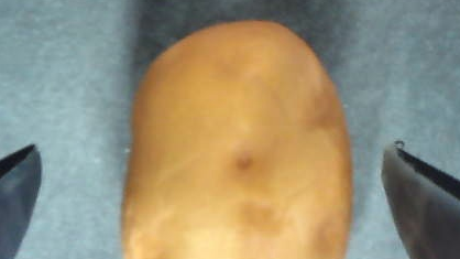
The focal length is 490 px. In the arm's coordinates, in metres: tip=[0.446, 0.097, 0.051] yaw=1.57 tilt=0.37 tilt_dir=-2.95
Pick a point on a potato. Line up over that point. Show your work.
Potato: at (237, 175)
Spot straight below the gripper: (217, 158)
Gap right in the image ≈ 0.006 m
Gap up in the image ≈ 0.003 m
Image right, in the arm's axes = (cos(yaw), sin(yaw)) = (cos(1.57), sin(1.57)) = (0.001, 1.000)
Image up, in the arm's axes = (-sin(yaw), cos(yaw)) = (-1.000, 0.001)
Move = gap right * image right + gap up * image up = 0.006 * (0.001, 1.000) + 0.003 * (-1.000, 0.001) = (-0.003, 0.006) m
Goal = tip + move = (0.446, 0.097) + (-0.003, 0.006) = (0.443, 0.103) m
Distance to move = sqrt((-0.003)^2 + 0.006^2) = 0.007 m
Lined up before moving (within 0.02 m)? 0.007 < 0.02, so yes
